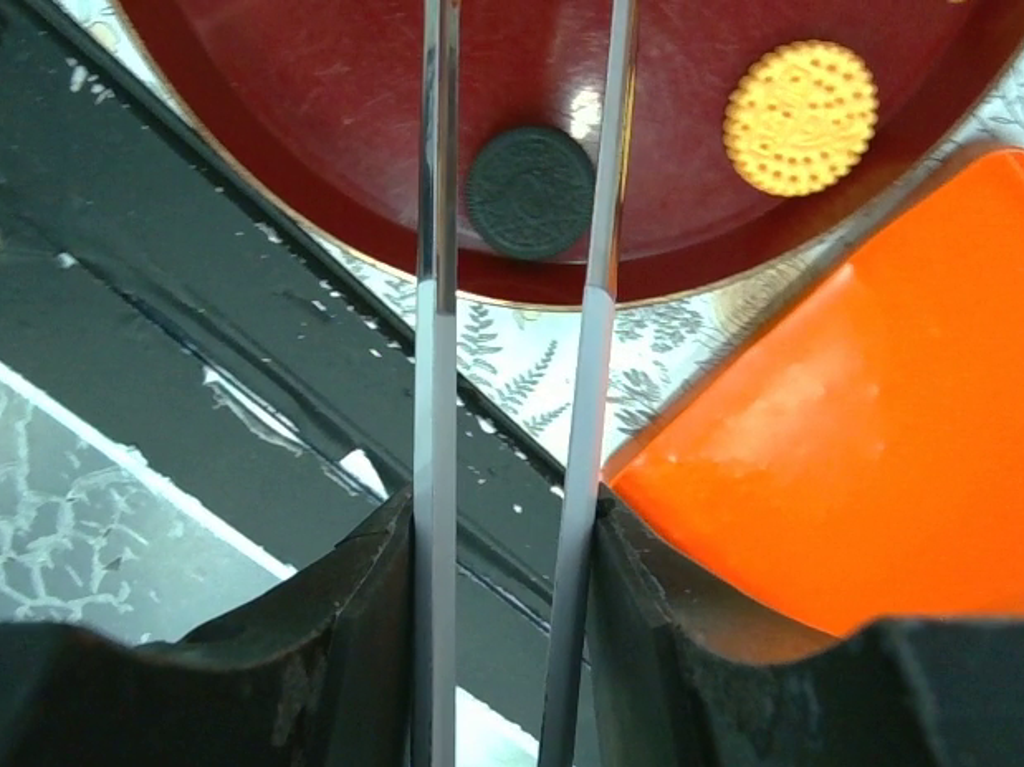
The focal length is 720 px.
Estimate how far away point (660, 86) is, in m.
0.240
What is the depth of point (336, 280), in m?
0.277
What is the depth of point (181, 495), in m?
0.314
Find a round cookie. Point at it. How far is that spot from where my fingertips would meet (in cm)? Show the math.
Where the fingertips would meet: at (505, 493), depth ≈ 14.9 cm
Round cookie: at (803, 108), depth ≈ 23.3 cm
Forward = object depth − fingertip depth = 23.3 − 14.9 = 8.4 cm
Right of the fingertips ≈ 9.7 cm
Down from the fingertips ≈ -11.6 cm
Straight-line distance = √(forward² + right² + down²) = √(8.4² + 9.7² + (-11.6)²) = 17.3 cm
